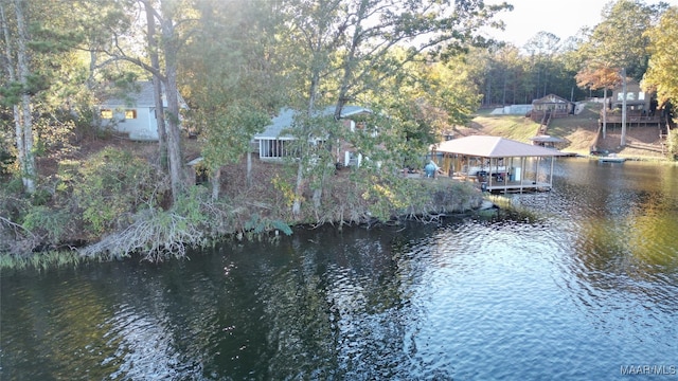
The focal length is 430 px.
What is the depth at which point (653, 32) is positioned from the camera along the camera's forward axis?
1941 inches

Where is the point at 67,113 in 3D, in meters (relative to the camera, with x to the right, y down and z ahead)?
(-16.23, -4.59, 25.47)

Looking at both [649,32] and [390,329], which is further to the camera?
[649,32]

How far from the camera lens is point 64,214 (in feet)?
64.5

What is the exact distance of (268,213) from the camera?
24141 mm

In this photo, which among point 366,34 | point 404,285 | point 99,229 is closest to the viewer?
point 404,285

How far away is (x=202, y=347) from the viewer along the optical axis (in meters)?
12.2

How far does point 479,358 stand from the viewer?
11812mm

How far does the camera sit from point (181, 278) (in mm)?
17094

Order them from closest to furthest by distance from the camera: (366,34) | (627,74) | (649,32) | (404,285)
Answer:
1. (404,285)
2. (366,34)
3. (649,32)
4. (627,74)

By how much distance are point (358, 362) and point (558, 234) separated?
51.7 feet

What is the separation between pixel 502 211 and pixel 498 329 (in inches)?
629

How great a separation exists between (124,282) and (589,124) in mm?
67000

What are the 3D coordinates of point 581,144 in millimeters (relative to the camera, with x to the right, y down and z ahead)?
(34137, -6499, 60125)

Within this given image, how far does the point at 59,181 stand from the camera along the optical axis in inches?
819

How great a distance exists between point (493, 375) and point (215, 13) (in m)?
17.6

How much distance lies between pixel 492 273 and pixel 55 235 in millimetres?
19326

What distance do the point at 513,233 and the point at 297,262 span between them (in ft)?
39.5

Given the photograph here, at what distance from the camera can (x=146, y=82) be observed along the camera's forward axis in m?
32.9

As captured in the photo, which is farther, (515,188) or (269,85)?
(515,188)

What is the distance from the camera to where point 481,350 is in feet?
39.9

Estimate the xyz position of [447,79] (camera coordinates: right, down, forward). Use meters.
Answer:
(13.09, -13.35, 51.41)
